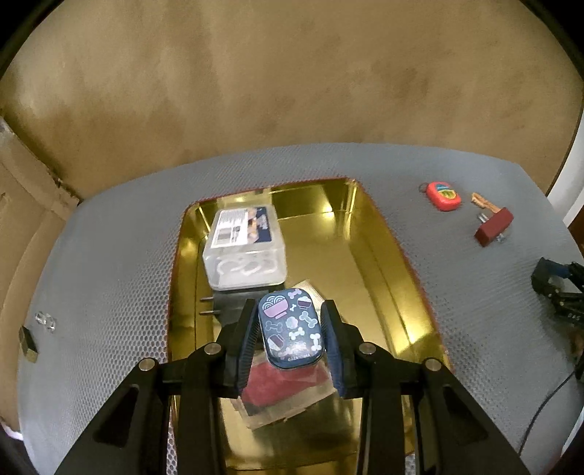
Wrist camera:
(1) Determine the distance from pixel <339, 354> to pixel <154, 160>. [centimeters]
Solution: 40.9 cm
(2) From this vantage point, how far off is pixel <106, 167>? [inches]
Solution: 12.1 in
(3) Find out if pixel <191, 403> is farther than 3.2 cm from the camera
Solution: yes
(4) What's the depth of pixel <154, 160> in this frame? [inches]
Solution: 12.9 in
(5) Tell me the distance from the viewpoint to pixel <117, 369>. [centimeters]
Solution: 14.4 cm
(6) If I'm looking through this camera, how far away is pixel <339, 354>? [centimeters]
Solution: 7.4 cm
